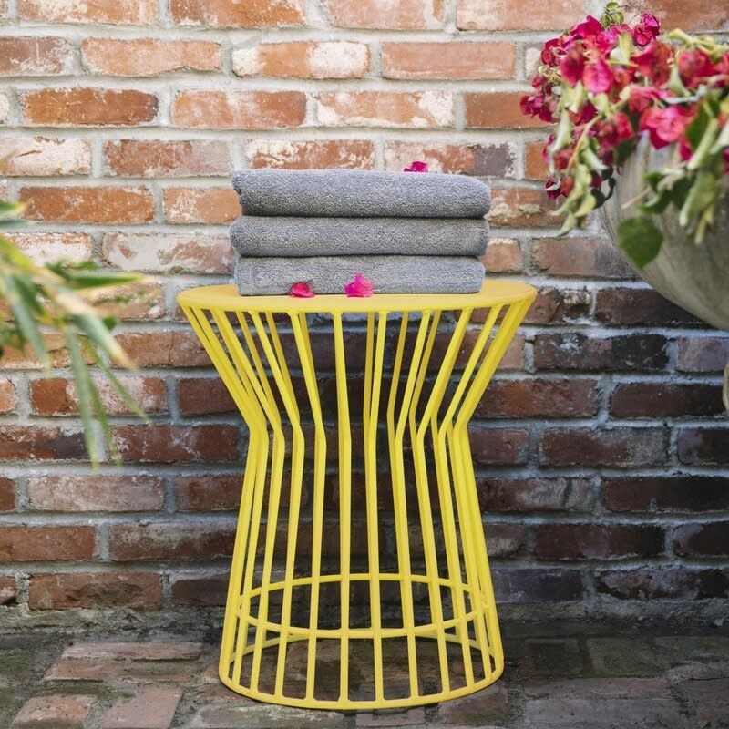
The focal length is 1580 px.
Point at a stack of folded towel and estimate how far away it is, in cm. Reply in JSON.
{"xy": [358, 231], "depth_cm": 189.4}
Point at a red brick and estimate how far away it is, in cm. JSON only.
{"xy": [600, 353], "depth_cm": 219.2}
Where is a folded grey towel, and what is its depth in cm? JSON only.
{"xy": [358, 237], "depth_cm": 189.5}
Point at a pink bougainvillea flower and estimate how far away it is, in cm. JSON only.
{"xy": [665, 124], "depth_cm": 151.0}
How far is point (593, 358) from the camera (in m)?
2.194
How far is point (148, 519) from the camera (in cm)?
221.3
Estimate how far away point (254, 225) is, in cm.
188.7
